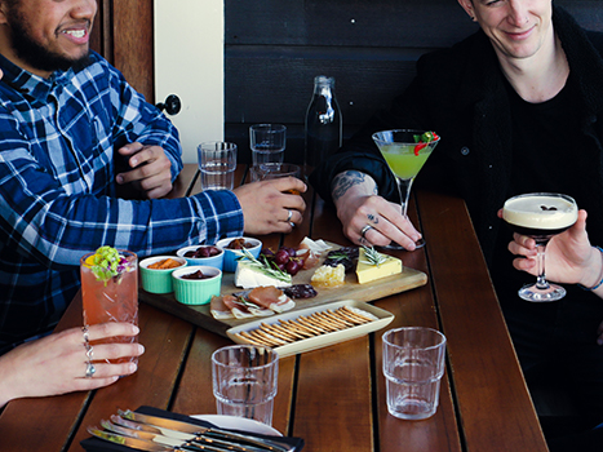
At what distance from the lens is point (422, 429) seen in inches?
52.6

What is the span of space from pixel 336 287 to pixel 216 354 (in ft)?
1.69

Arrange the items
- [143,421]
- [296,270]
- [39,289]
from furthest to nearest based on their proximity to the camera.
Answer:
[39,289] > [296,270] > [143,421]

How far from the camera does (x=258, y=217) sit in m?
2.18

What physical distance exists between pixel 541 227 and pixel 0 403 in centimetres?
104

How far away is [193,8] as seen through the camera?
9.69 ft

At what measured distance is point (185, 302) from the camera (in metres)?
1.74

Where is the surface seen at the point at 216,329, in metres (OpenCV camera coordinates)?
(-0.15, 0.18, 1.66)

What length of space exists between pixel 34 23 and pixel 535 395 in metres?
1.54

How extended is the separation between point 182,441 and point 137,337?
450 millimetres

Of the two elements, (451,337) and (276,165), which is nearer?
(451,337)

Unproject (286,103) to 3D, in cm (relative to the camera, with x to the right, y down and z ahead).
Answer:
(-5, -39, 304)

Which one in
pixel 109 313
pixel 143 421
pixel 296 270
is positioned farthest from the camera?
pixel 296 270

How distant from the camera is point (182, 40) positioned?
2981mm

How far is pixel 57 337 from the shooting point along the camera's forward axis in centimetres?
149

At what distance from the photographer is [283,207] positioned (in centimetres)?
221

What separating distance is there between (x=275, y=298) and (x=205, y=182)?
88 cm

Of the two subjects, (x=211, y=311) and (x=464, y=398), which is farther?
(x=211, y=311)

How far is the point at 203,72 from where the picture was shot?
3009mm

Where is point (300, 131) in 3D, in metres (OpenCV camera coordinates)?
(0.00, -0.31, 3.07)

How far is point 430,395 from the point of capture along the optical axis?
1387mm

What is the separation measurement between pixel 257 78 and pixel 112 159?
2.04ft

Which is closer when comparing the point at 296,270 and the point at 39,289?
the point at 296,270
